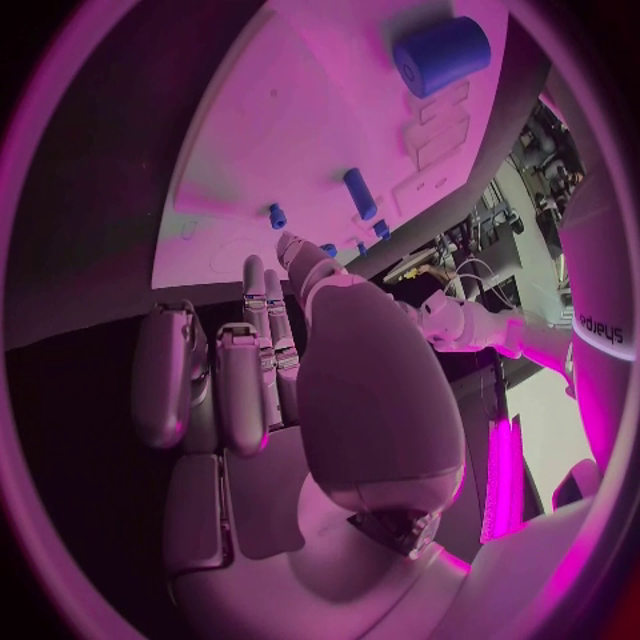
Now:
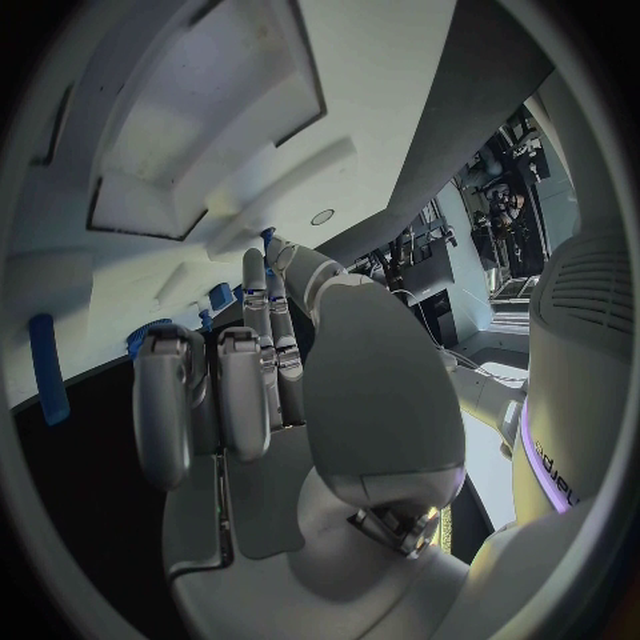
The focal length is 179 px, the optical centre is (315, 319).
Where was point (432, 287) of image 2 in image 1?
[501, 272]
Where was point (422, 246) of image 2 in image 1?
[488, 230]
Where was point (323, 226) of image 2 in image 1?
[436, 191]
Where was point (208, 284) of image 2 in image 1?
[379, 218]
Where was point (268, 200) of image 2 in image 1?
[429, 170]
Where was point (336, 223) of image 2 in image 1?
[440, 191]
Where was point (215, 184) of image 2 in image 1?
[435, 157]
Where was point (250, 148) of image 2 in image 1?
[446, 149]
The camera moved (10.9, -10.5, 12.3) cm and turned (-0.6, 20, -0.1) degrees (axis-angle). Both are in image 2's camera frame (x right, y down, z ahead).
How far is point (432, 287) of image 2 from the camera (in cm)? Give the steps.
Same point in image 1: (501, 272)
Lens distortion: too large to triangulate
Depth ≈ 131.9 cm
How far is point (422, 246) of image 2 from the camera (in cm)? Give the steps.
Same point in image 1: (488, 230)
Lens distortion: too large to triangulate
Depth ≈ 127.4 cm
